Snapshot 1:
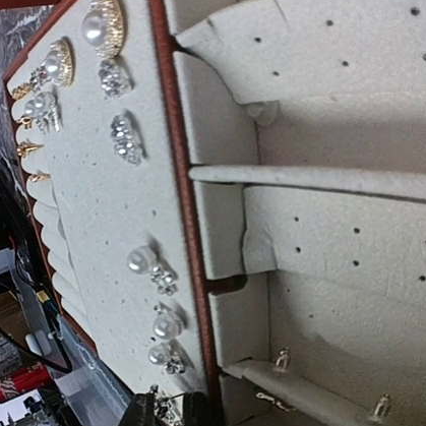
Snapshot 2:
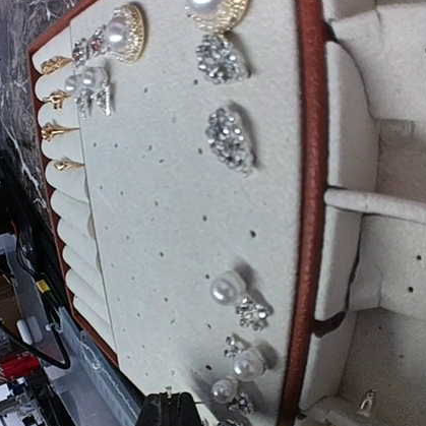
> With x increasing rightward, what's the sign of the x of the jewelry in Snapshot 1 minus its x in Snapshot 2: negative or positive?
Negative.
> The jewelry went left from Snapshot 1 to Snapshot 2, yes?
No.
